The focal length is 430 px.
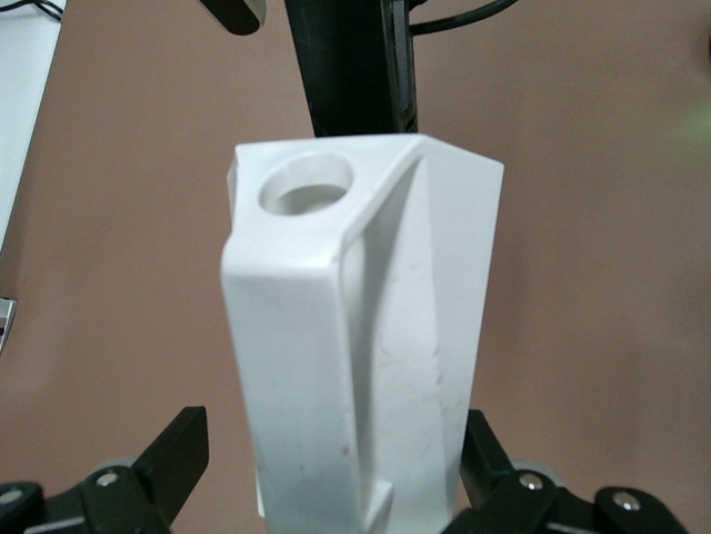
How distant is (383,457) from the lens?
0.392 feet

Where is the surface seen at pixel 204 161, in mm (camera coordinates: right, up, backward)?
(-211, 150, -587)

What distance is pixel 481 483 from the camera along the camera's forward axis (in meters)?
0.121

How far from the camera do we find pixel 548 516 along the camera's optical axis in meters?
0.095

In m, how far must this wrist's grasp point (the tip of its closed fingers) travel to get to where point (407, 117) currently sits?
0.132

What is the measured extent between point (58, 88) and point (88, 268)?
26.7 cm

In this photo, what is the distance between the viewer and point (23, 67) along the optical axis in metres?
0.610

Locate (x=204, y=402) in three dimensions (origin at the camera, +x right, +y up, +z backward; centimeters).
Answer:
(-19.5, -16.4, -54.2)

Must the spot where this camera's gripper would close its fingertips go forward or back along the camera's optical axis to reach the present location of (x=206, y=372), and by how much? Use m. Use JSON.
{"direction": "forward", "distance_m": 0.383}

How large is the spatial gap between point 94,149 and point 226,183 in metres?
0.192

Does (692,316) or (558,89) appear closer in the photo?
(692,316)

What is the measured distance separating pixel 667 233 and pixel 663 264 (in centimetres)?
4.2

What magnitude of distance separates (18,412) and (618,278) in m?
0.788

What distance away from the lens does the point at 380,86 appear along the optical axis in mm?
166

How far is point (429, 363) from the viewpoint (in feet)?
0.396

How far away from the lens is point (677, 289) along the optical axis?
1.812 feet

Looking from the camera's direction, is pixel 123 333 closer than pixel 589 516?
No

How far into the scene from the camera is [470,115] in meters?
0.591

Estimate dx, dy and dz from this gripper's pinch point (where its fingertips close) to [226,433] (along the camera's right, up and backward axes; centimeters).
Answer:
(-15.6, -14.0, -37.2)

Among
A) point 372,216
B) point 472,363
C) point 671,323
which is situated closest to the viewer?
point 372,216

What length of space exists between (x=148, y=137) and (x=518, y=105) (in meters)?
0.514

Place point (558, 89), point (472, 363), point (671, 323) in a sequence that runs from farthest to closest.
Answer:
point (558, 89) > point (671, 323) > point (472, 363)

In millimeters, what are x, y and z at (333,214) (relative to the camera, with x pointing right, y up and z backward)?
(-5, 12, -93)

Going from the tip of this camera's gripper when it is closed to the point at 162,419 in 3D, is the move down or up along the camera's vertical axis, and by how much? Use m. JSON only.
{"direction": "down", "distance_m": 0.124}

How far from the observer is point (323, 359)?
0.304 feet

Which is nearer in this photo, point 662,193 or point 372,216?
point 372,216

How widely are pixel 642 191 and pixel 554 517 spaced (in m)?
0.602
